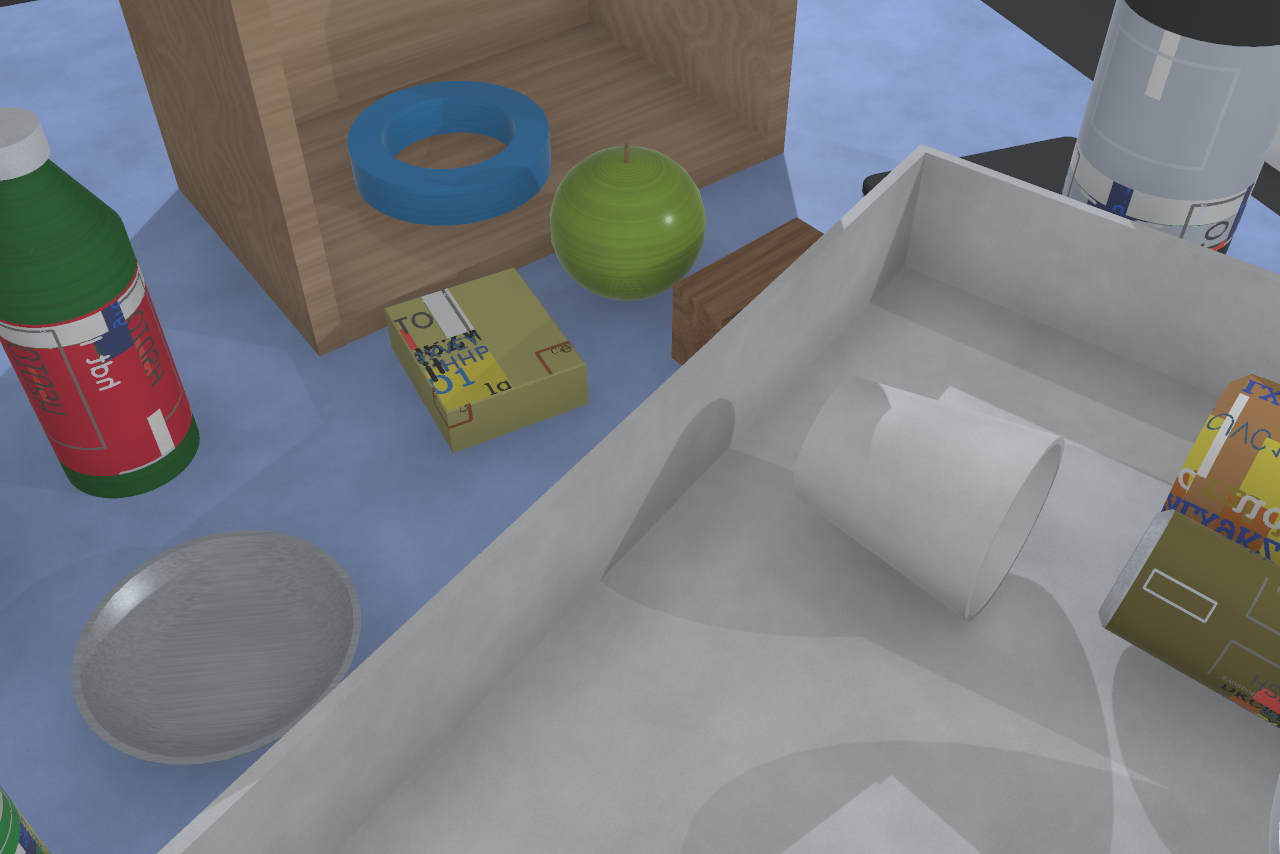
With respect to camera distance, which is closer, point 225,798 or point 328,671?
point 225,798

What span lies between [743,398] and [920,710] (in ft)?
0.535

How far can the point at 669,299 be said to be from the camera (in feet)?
2.165

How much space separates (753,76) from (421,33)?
213 mm

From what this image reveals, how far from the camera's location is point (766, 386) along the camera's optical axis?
584 millimetres

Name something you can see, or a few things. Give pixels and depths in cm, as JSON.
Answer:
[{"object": "bowl", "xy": [216, 647], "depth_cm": 49.9}, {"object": "box", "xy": [486, 358], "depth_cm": 58.6}]

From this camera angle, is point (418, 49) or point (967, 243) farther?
point (418, 49)

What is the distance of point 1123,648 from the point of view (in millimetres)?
498

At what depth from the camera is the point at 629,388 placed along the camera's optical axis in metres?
0.611

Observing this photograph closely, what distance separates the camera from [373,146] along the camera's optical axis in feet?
2.281

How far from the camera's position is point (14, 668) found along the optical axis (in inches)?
19.56

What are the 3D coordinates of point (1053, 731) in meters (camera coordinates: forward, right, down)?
(0.472, 0.158, 0.116)

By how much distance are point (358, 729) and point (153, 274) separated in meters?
0.364

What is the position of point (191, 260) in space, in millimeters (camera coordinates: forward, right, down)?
(685, -249, -92)

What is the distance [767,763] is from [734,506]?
0.128m

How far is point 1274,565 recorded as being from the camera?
0.455 m

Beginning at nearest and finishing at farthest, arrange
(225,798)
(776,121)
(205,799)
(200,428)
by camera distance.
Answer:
(225,798) < (205,799) < (200,428) < (776,121)

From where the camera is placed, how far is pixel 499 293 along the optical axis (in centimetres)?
62.0
